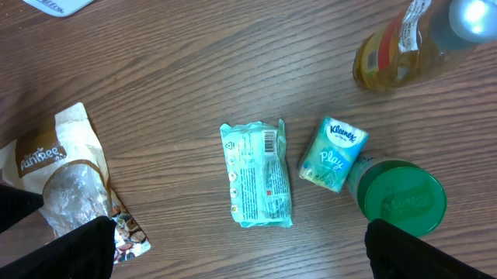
In real life, the green packet @ [254, 140] is about 0.12 m long.
The width of the green packet @ [254, 140] is 0.07 m.
From the look of it, the green packet @ [254, 140] is 0.29 m from the camera.
Looking at the snack bag @ [52, 160] and the green-lidded jar, the camera sits closer to the green-lidded jar.
